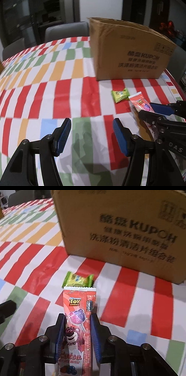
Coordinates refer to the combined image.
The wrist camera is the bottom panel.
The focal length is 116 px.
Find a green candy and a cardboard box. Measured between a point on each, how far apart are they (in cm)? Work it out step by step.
Green candy: at (78, 279), depth ≈ 16.7 cm
Cardboard box: at (130, 232), depth ≈ 12.3 cm
Gap across the image ≈ 8.8 cm
Depth gap = 16.7 - 12.3 = 4.4 cm
Total distance = sqrt(gap across the image^2 + depth gap^2) = sqrt(8.8^2 + 4.4^2) = 9.8 cm
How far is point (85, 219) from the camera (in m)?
0.136
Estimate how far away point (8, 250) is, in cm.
26.4
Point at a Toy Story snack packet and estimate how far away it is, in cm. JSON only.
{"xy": [77, 325], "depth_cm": 11.1}
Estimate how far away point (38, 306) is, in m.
0.166
